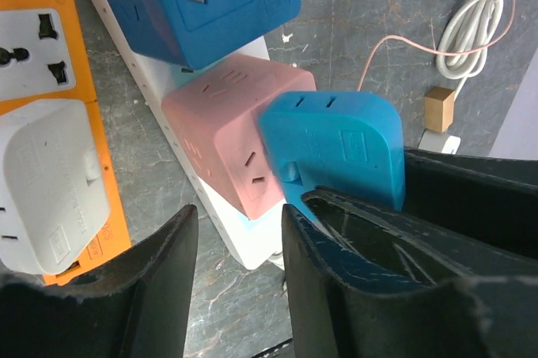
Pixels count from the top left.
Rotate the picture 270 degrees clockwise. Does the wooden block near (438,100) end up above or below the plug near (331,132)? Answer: above
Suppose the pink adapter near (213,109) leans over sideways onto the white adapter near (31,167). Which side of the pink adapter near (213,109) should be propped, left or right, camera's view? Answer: left
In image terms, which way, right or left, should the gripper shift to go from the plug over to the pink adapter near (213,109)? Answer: left
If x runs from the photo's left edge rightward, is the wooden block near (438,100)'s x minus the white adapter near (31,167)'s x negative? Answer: no
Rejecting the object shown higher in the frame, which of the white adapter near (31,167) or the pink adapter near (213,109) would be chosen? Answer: the white adapter
